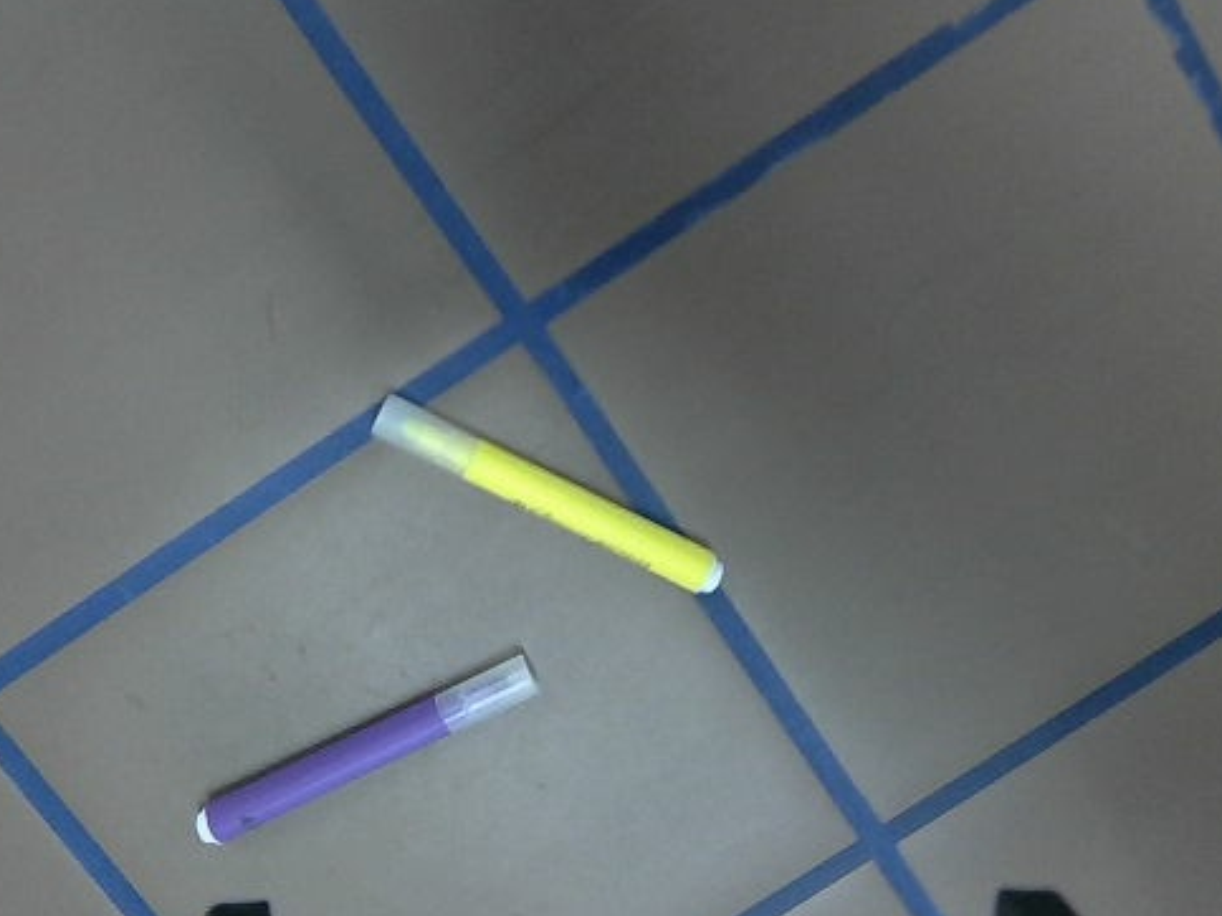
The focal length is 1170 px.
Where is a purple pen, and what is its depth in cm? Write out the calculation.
Location: (423, 722)
Edges: (195, 829), (532, 671)
Size in the image = √((532 − 195)² + (829 − 671)²) = 372 px
True size ≈ 13.4 cm
Depth = focal length × true size / size in the image = 1170 × 13.4 / 372 = 42.1 cm
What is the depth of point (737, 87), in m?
0.394
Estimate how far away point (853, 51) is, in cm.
39.4
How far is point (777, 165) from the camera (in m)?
0.399
